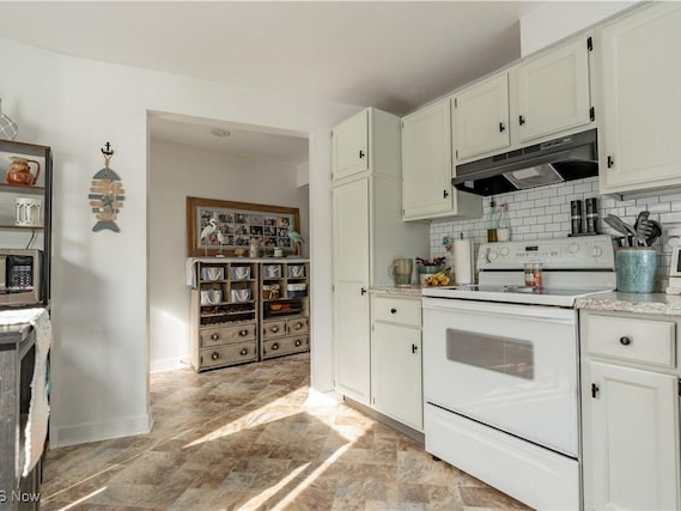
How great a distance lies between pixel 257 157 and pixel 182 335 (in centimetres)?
232

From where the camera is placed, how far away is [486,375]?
5.73 feet

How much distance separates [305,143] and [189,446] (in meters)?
3.13

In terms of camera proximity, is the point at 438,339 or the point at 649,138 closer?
the point at 649,138

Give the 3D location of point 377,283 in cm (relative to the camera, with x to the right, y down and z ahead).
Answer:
(27, 20, 261)

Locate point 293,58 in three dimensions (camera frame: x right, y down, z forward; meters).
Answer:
(-0.31, -1.32, 2.45)

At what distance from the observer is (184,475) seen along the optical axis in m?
1.96

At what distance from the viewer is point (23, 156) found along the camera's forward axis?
227cm

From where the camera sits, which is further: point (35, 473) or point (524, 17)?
point (524, 17)

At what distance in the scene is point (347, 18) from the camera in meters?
2.04

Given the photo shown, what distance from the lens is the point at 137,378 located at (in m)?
2.51

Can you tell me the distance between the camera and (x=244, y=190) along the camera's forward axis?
15.3 ft

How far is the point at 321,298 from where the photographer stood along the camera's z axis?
3.03 metres

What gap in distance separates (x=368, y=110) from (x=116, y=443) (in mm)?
2772

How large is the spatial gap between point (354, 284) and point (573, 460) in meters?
1.67

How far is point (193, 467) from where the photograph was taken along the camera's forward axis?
6.67 feet

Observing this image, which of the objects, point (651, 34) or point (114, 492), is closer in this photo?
point (651, 34)

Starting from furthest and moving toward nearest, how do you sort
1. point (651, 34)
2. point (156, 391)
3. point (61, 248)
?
1. point (156, 391)
2. point (61, 248)
3. point (651, 34)

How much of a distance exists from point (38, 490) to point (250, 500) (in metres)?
0.96

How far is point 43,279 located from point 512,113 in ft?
9.13

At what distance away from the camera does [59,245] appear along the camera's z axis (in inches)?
92.2

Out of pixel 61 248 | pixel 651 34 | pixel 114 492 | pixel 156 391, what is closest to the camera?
pixel 651 34

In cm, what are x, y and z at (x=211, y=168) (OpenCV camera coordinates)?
(-153, -104, 440)
